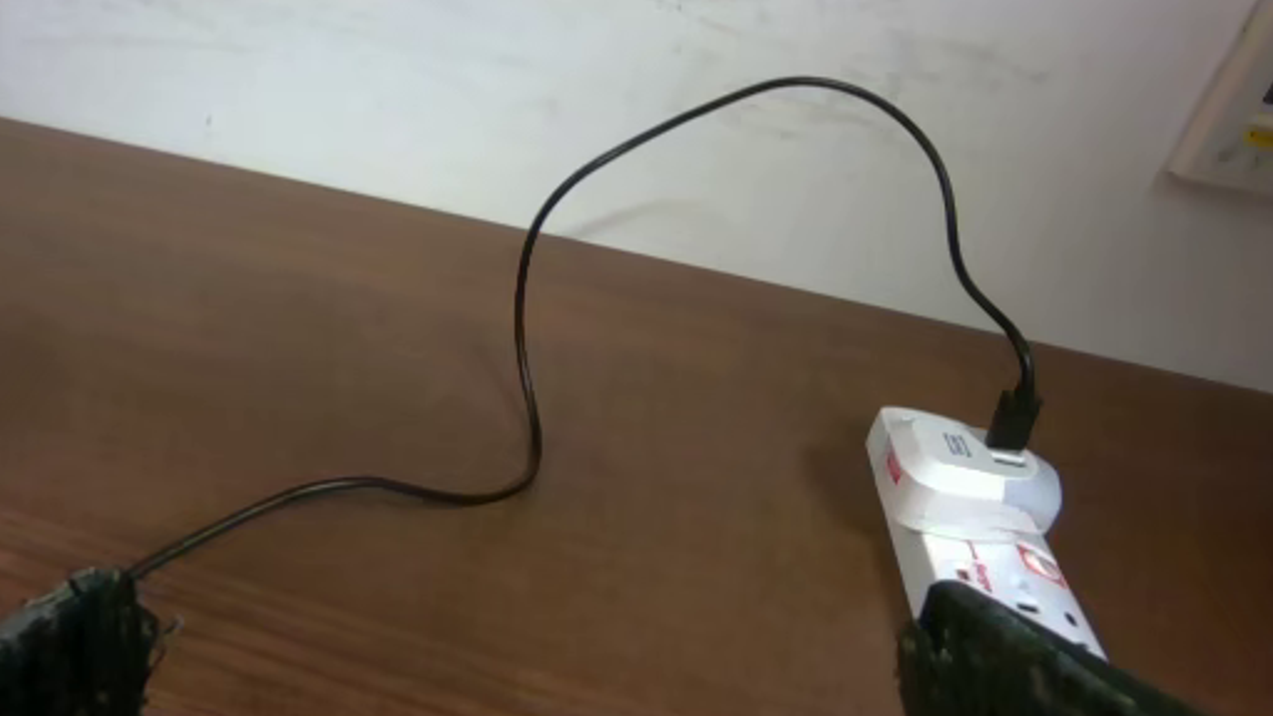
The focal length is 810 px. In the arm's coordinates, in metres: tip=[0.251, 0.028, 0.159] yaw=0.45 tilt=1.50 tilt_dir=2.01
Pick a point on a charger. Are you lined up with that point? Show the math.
Charger: pixel (955, 461)
Spot straight below the gripper: below the image
Error right in the image ≈ 0.201 m
Error up in the image ≈ 0.209 m
Image right, in the arm's axes = (cos(yaw), sin(yaw)) = (cos(0.45), sin(0.45)) = (0.900, 0.435)
Image up, in the arm's axes = (-sin(yaw), cos(yaw)) = (-0.435, 0.900)
Move = error right · image right + error up · image up = 0.201 · (0.900, 0.435) + 0.209 · (-0.435, 0.900) = (0.090, 0.276) m
Goal = tip + move = (0.251, 0.028) + (0.090, 0.276) = (0.341, 0.304) m
Length of the move = √(0.090² + 0.276²) = 0.290 m
Lined up (within 0.02 m)? 0.290 ≥ 0.02, so no
